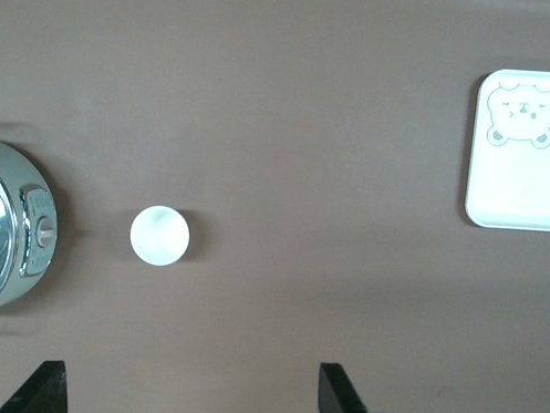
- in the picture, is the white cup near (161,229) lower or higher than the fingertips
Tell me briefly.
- In the picture, the white cup near (161,229) appears higher than the fingertips.
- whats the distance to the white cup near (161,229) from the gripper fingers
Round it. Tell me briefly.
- The fingertips are 0.41 m from the white cup near (161,229).
